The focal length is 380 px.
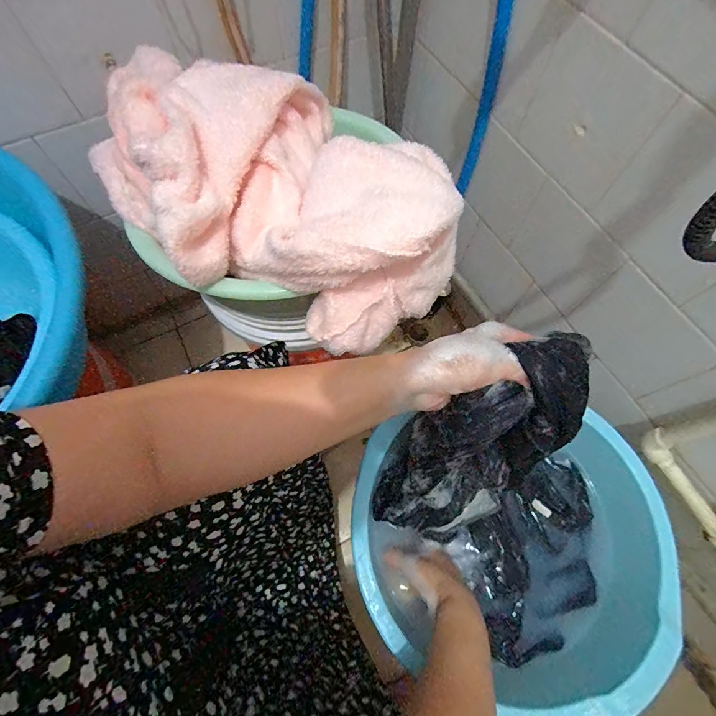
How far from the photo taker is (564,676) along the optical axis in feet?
1.312

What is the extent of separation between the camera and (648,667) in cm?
36.9

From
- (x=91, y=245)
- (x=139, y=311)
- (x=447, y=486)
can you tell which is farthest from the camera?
(x=139, y=311)

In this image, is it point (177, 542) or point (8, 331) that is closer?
point (177, 542)

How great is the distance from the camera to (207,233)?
35.2cm

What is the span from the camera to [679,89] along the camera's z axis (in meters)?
0.340

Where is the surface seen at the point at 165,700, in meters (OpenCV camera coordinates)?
(-0.133, 0.237, 0.262)

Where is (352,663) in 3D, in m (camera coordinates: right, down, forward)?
(-0.008, 0.401, 0.496)

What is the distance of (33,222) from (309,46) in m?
0.461

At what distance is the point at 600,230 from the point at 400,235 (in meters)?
0.325

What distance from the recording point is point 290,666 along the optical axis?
44.2 centimetres

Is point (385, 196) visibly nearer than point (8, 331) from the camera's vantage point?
Yes

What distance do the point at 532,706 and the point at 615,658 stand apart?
0.335 ft

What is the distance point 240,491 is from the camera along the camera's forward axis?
34.2 cm

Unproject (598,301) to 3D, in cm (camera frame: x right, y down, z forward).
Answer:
(33.8, -7.9, 53.1)

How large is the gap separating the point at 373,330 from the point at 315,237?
0.391 feet

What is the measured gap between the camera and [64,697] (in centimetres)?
20.5

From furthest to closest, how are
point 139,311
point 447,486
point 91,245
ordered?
point 139,311
point 91,245
point 447,486

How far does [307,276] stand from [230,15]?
1.436ft

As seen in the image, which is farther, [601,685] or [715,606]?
[715,606]

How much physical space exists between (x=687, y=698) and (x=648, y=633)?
0.501 m

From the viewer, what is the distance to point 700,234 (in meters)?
0.225

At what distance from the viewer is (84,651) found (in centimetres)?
22.4
